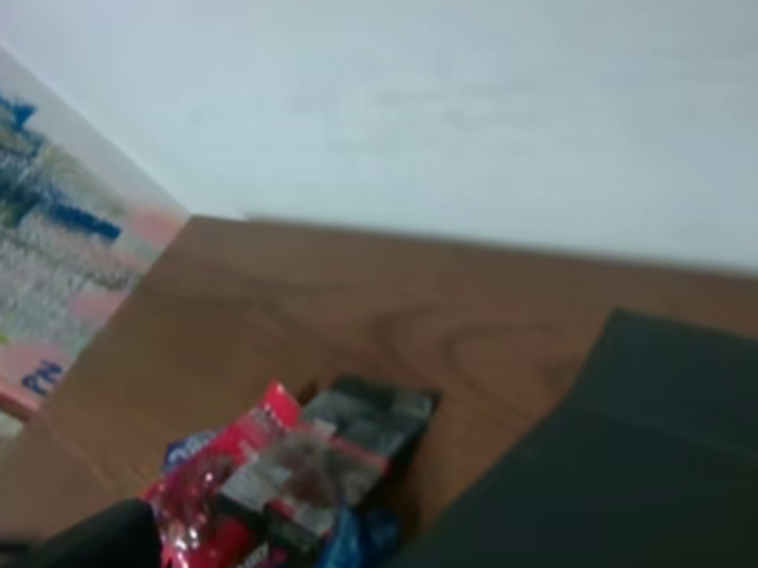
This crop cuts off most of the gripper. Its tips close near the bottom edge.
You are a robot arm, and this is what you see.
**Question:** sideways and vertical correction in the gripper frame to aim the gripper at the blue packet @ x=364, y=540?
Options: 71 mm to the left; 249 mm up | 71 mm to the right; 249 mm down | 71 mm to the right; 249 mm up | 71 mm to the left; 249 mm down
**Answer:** 71 mm to the left; 249 mm down

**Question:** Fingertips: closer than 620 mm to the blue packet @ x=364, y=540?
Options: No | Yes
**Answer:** Yes

